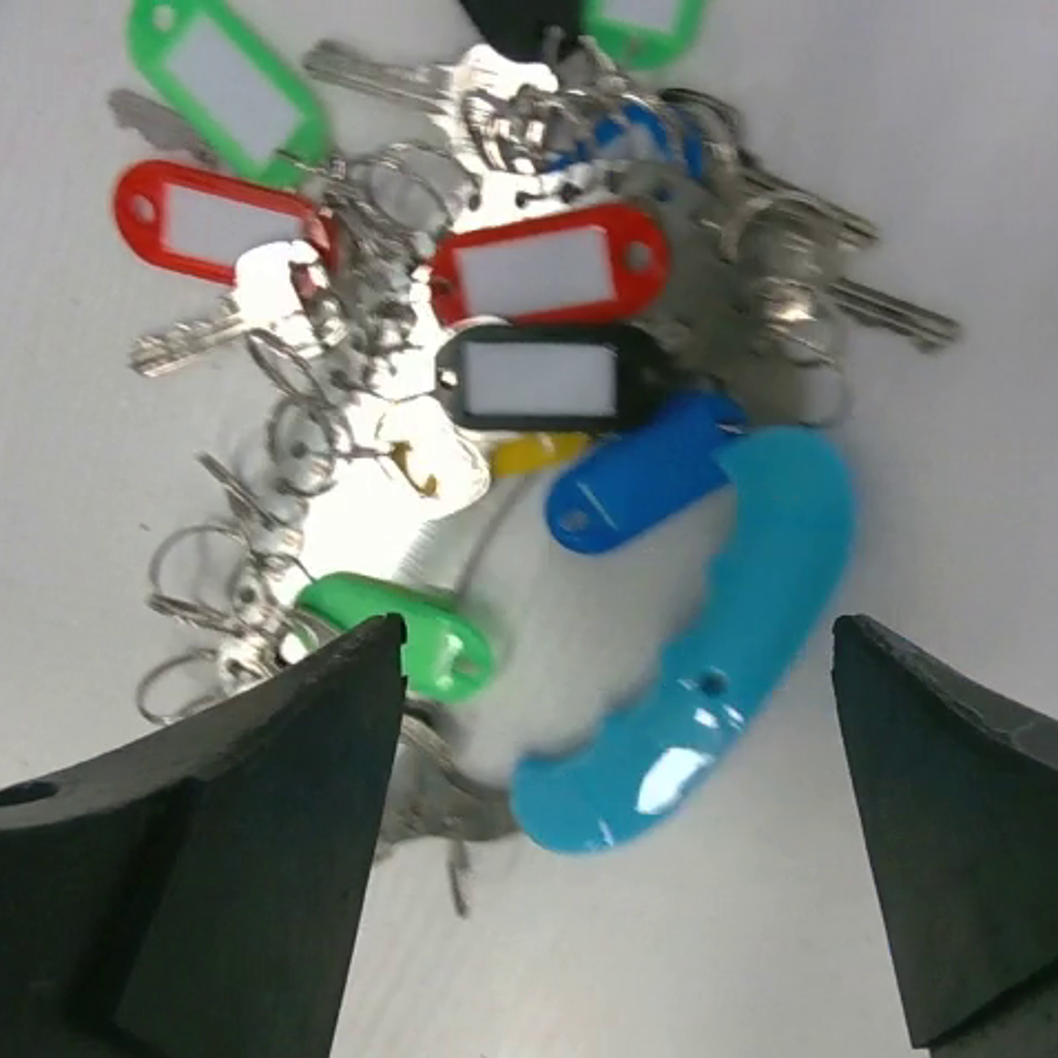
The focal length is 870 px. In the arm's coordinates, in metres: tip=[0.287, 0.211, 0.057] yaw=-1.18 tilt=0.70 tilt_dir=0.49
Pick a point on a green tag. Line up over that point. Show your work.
Green tag: pixel (204, 60)
Where the gripper would land: (638, 569)
Offset right in the picture ≈ -0.089 m
Offset up in the picture ≈ 0.107 m
Picture right, in the arm's axes = (cos(yaw), sin(yaw)) = (cos(-1.18), sin(-1.18)) = (0.381, -0.925)
Picture up, in the arm's axes = (-sin(yaw), cos(yaw)) = (0.925, 0.381)
Move = offset right · picture right + offset up · picture up = -0.089 · (0.381, -0.925) + 0.107 · (0.925, 0.381) = (0.065, 0.123) m
Goal = tip + move = (0.287, 0.211) + (0.065, 0.123) = (0.352, 0.334) m
Length of the move = √(0.065² + 0.123²) = 0.139 m
Lined up before moving (within 0.02 m)? 0.139 ≥ 0.02, so no
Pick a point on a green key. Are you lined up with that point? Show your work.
Green key: pixel (642, 34)
Where the gripper would land: (638, 569)
Offset right in the picture ≈ 0.002 m
Offset up in the picture ≈ 0.110 m
Picture right, in the arm's axes = (cos(yaw), sin(yaw)) = (cos(-1.18), sin(-1.18)) = (0.381, -0.925)
Picture up, in the arm's axes = (-sin(yaw), cos(yaw)) = (0.925, 0.381)
Move = offset right · picture right + offset up · picture up = 0.002 · (0.381, -0.925) + 0.110 · (0.925, 0.381) = (0.103, 0.040) m
Goal = tip + move = (0.287, 0.211) + (0.103, 0.040) = (0.390, 0.251) m
Length of the move = √(0.103² + 0.040²) = 0.110 m
Lined up (within 0.02 m)? 0.110 ≥ 0.02, so no
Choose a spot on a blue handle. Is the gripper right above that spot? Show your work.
Blue handle: pixel (594, 797)
Where the gripper would land: (638, 569)
Offset right in the picture ≈ -0.010 m
Offset up in the picture ≈ -0.052 m
Picture right, in the arm's axes = (cos(yaw), sin(yaw)) = (cos(-1.18), sin(-1.18)) = (0.381, -0.925)
Picture up, in the arm's axes = (-sin(yaw), cos(yaw)) = (0.925, 0.381)
Move = offset right · picture right + offset up · picture up = -0.010 · (0.381, -0.925) + (-0.052) · (0.925, 0.381) = (-0.052, -0.011) m
Goal = tip + move = (0.287, 0.211) + (-0.052, -0.011) = (0.235, 0.200) m
Length of the move = √((-0.052)² + (-0.011)²) = 0.053 m
Lined up (within 0.02 m)? 0.053 ≥ 0.02, so no
